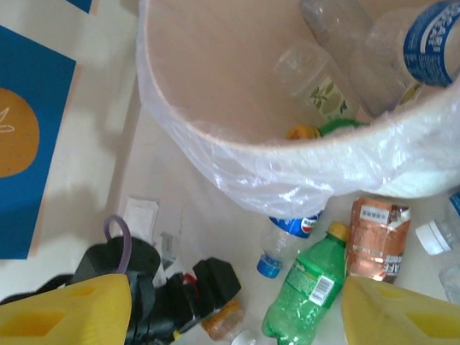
With col = int(2 * x / width), which index would the bottle at pixel (314, 282) get, column 0 or column 1?
[a] column 1
[b] column 0
Answer:
[a]
If I pad the canvas so the bottle at pixel (314, 282) ends up centred, which side needs no padding, left or right?
[a] right
[b] left
Answer:
[b]
If you kept only the pixel columns with index above width / 2, would the cap at pixel (432, 240) still be visible?
[a] yes
[b] no
Answer:
[a]
